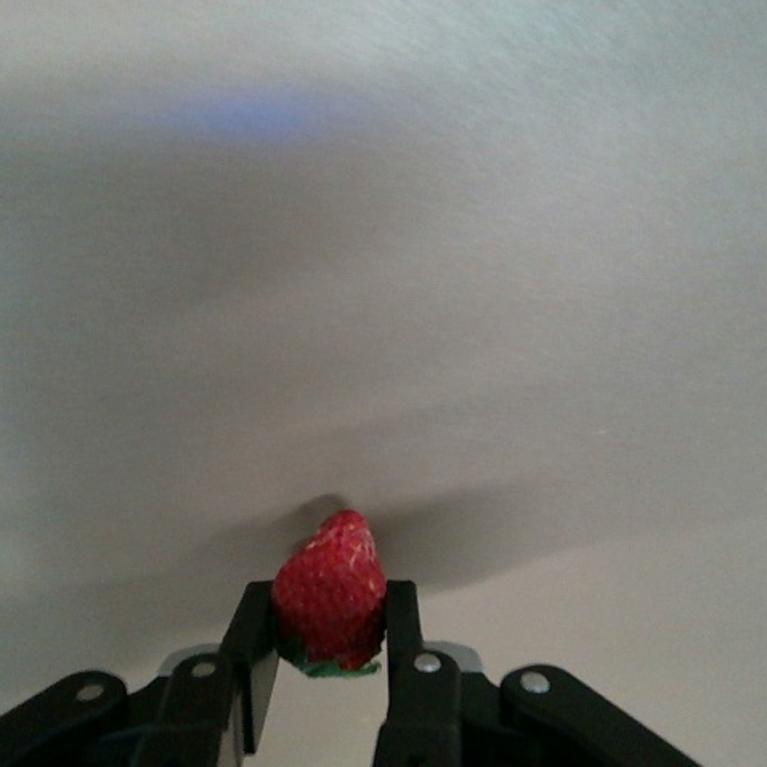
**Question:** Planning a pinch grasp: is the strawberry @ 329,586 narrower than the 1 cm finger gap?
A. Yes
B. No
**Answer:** B. No

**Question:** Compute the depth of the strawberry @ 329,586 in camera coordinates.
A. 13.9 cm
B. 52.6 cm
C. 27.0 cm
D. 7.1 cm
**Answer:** A. 13.9 cm

